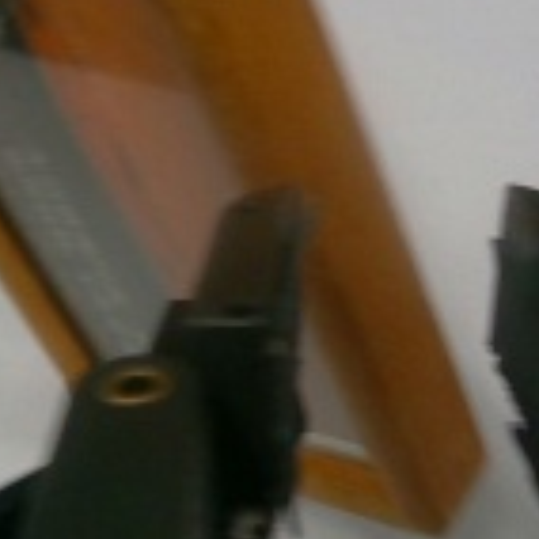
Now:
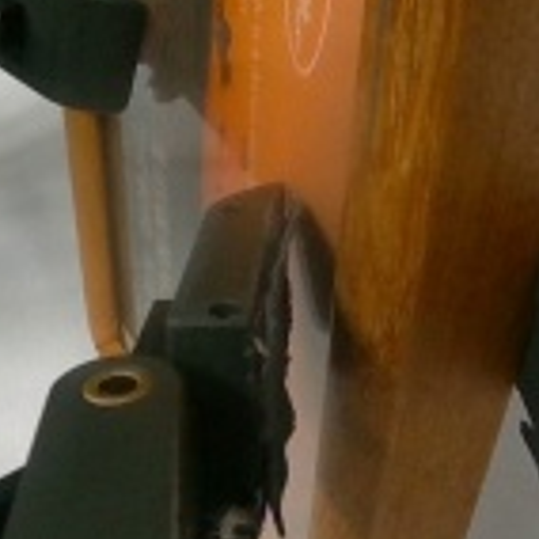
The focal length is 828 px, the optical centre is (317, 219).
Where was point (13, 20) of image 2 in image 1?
moved
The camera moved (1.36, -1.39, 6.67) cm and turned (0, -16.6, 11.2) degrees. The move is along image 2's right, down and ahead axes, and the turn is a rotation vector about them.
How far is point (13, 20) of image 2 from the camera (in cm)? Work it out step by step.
Match in image 1: it moved, so can't triangulate
Depth by eye ≈ 13.6 cm
